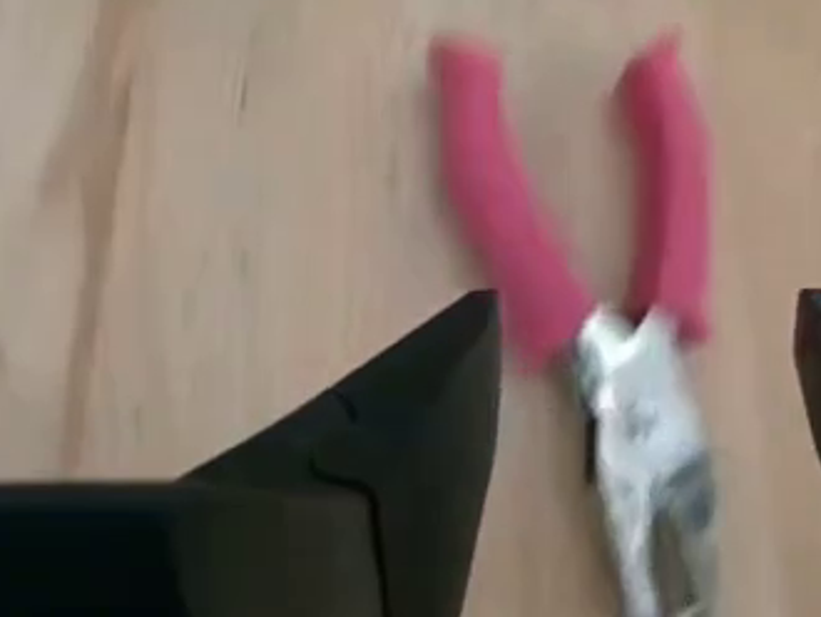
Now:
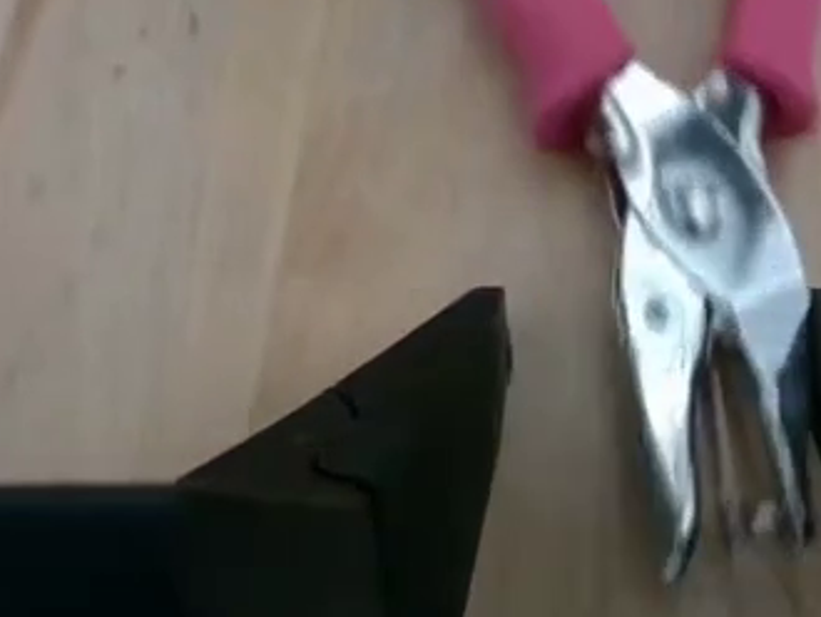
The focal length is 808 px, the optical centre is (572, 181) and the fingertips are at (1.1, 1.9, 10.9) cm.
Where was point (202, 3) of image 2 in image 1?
[248, 241]
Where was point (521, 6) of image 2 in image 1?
[505, 264]
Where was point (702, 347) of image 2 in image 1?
[651, 505]
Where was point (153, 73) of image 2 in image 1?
[218, 305]
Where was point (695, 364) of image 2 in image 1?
[648, 516]
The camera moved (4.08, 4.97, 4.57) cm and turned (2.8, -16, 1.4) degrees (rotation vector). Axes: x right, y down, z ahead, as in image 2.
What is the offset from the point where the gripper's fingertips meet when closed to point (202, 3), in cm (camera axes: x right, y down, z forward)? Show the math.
Same point in image 1: (248, 241)
Lens distortion: small
With the camera's turn undone = (248, 241) rotated by (-2.8, 16, -1.4) degrees = (490, 281)
Shift in x = 490 - 202 = 288 px
Pixels from centre = 490 - 572 = -82 px
Depth = (focal length · move right - pixels from centre · move ahead) / shift = (808 · 4.08 - (-82) · 4.57) / 288 = (3296.64 - (-374.74)) / 288 = 3671.38 / 288 = 12.7 cm
Right of the camera = (x - centre x) · depth / focal length = (202 - 572) · 12.7 / 808 = -5.8 cm
Down from the camera = (y - centre y) · depth / focal length = (3 - 181) · 12.7 / 808 = -2.8 cm
From the fingertips = (right, down, depth) - fingertips = (-5.8, -2.8, 12.7) - (1.1, 1.9, 10.9) = (-6.9, -4.7, 1.8) cm
Is that point where the fingertips would close? no
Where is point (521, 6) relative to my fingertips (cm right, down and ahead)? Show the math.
Same point in image 1: (505, 264)
Lens distortion: small
With the camera's turn undone = (505, 264) rotated by (-2.8, 16, -1.4) degrees = (736, 305)
Shift in y = 305 - 6 = 299 px
Pixels from centre = 305 - 181 = 124 px
Depth = (focal length · move down - pixels from centre · move ahead) / shift = (808 · 4.97 - 124 · 4.57) / 299 = (4015.76 - 566.68) / 299 = 3449.08 / 299 = 11.5 cm
Right of the camera = (x - centre x) · depth / focal length = (521 - 572) · 11.5 / 808 = -0.7 cm
Down from the camera = (y - centre y) · depth / focal length = (6 - 181) · 11.5 / 808 = -2.5 cm
From the fingertips = (right, down, depth) - fingertips = (-0.7, -2.5, 11.5) - (1.1, 1.9, 10.9) = (-1.8, -4.4, 0.6) cm
Is that point where the fingertips would close? no
